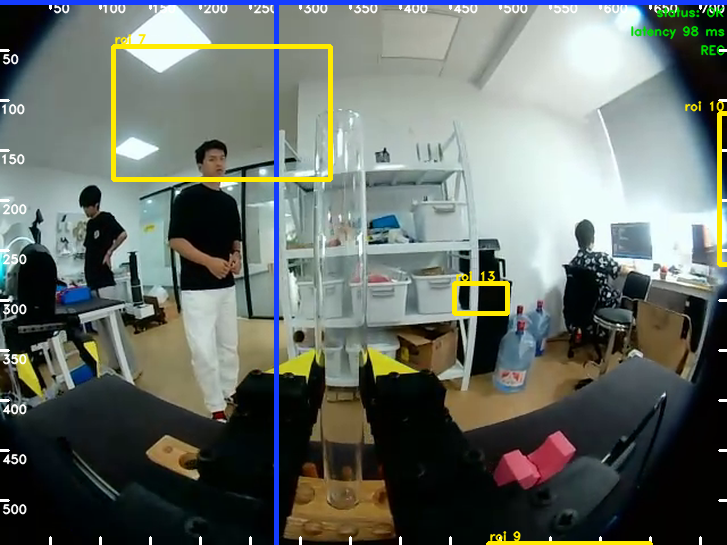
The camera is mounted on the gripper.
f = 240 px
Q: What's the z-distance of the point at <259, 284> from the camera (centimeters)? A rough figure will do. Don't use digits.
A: Three hundred forty-six centimetres
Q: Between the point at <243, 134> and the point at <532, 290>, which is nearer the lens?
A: The point at <532, 290>
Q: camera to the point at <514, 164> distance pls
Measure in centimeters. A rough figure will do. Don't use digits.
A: One hundred fifty-nine centimetres
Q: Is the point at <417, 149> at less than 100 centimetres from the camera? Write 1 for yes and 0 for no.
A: 0
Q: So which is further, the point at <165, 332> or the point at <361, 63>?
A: The point at <165, 332>
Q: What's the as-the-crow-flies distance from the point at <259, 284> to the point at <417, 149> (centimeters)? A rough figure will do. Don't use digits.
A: Two hundred ninety-four centimetres
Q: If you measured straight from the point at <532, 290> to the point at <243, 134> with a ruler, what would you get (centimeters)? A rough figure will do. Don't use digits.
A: Three hundred eighty centimetres
